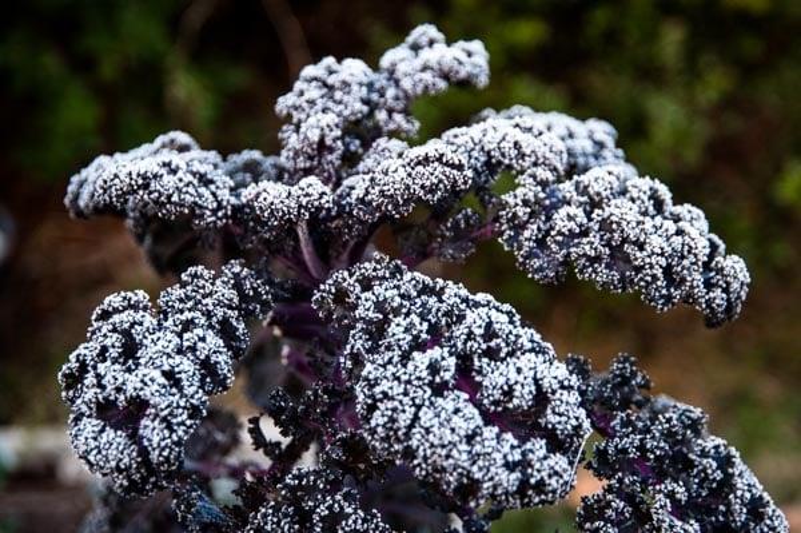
the purple stem at <310, 253> span across - 0.7 centimeters
